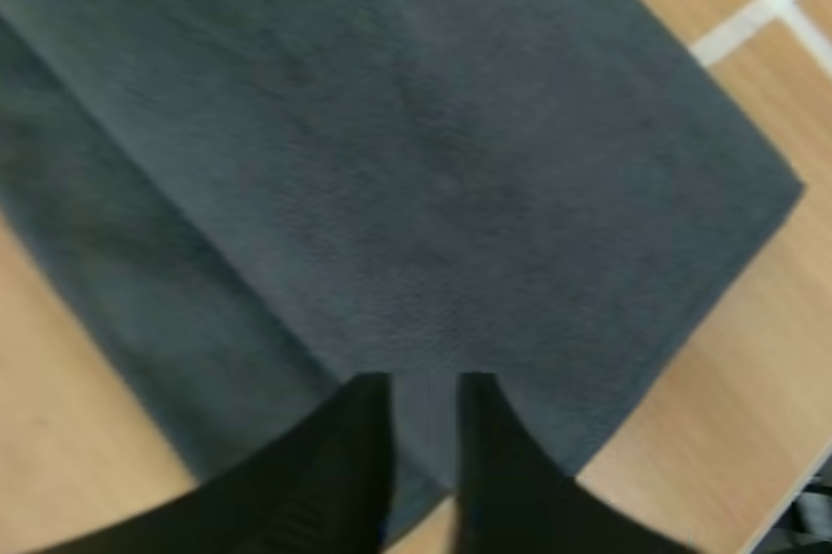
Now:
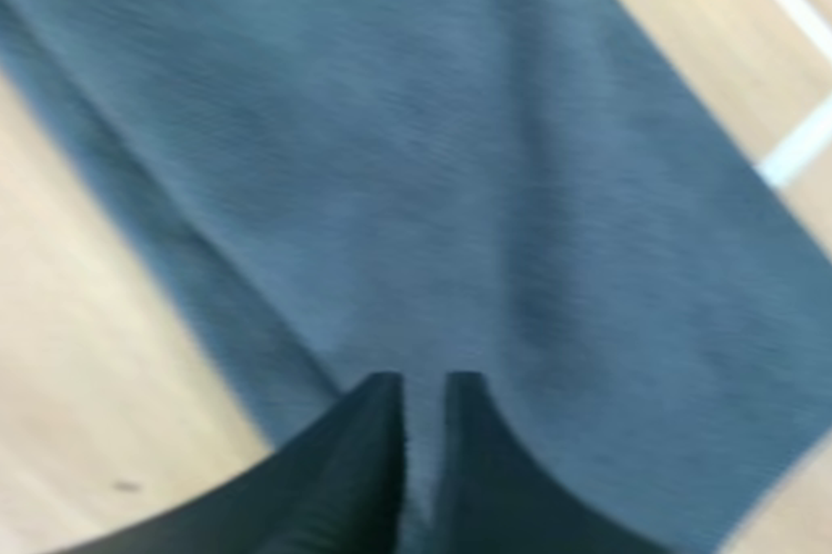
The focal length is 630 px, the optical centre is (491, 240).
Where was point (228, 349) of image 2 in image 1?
[63, 266]
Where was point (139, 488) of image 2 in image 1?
out of view
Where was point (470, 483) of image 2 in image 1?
on the gripper
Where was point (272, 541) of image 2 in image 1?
on the gripper
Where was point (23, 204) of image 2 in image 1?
out of view
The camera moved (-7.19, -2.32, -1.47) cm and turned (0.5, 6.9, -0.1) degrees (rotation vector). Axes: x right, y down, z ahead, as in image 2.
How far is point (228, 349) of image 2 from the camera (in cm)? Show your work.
Same point in image 1: (63, 266)
Lens distortion: small
With the camera's turn undone = (63, 266) rotated by (-0.5, -6.9, 0.1) degrees = (-59, 273)
Parallax in x = -59 - 228 = -287 px
Pixels from centre = -59 - 491 = -550 px
Depth = (focal length · move right - pixels from centre · move ahead) / parallax = (630 · (-7.19) - (-550) · (-1.47)) / (-287) = (-4529.7 - 808.5) / (-287) = -5338.2 / (-287) = 18.6 cm
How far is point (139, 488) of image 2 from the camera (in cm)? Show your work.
Same point in image 1: out of view, so can't triangulate
Depth ≈ 16.8 cm
